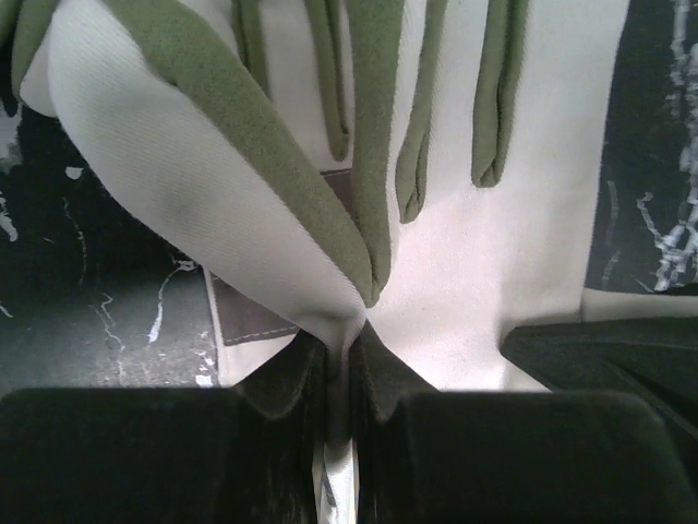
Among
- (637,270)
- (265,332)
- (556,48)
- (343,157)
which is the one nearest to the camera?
(556,48)

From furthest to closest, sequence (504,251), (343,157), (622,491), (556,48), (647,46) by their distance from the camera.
(647,46) > (343,157) > (504,251) > (556,48) > (622,491)

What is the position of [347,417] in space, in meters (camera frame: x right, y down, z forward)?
(0.002, 0.043, 0.122)

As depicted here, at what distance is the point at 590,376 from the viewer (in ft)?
0.464

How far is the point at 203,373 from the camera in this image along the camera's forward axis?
8.14 inches

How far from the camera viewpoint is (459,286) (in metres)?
0.158

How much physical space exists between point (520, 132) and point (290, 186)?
0.287 feet

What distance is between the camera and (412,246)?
0.489 feet

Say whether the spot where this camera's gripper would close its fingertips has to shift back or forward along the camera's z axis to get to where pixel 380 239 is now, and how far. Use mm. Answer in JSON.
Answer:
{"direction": "back", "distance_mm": 30}

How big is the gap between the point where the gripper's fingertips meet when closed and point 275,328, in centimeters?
7.3

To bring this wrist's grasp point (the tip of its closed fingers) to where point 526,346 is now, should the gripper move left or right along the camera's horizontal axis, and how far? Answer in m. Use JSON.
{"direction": "right", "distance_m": 0.068}

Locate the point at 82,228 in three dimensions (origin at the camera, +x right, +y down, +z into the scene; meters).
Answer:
(-0.107, -0.015, 0.176)

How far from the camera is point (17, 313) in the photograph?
17.5 cm

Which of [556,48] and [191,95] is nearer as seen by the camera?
[191,95]

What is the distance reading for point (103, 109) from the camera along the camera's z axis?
0.086m

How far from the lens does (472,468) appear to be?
3.0cm

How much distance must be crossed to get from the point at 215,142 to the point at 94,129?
0.024 m

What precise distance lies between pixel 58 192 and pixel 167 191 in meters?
0.108

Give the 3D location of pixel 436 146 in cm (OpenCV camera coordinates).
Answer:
(3.1, -3.8, 13.8)

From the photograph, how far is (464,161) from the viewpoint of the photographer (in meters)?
0.142

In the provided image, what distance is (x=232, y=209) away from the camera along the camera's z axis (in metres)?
0.097

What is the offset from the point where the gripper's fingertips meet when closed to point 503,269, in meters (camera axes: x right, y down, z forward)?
(0.061, -0.017, 0.009)

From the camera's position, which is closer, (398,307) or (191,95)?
(191,95)

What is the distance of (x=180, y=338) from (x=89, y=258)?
0.053 metres

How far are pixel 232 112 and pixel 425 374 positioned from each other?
0.120m

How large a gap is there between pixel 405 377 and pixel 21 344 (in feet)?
0.569

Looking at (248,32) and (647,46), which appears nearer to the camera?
(248,32)
